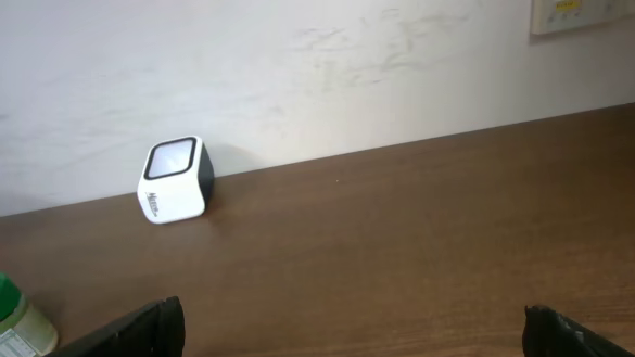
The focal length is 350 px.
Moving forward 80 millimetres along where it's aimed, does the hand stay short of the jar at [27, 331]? Yes
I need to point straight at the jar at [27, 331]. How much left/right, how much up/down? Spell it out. Left by two hundred eighty-two millimetres, then down by one hundred sixty-nine millimetres
